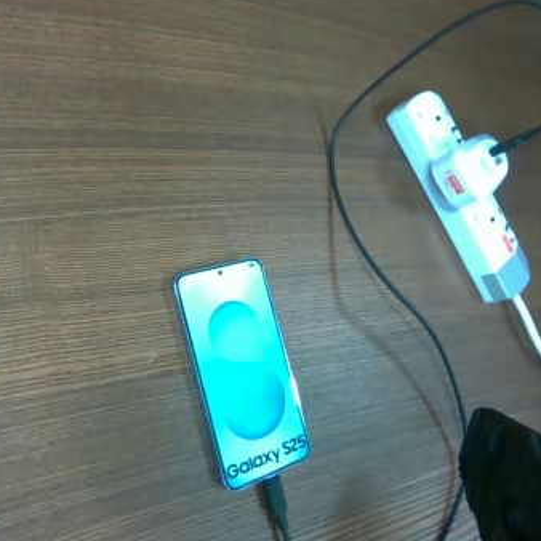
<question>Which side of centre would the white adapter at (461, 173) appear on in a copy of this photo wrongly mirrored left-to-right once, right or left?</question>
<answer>Left.</answer>
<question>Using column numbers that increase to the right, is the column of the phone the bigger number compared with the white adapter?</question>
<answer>No.</answer>
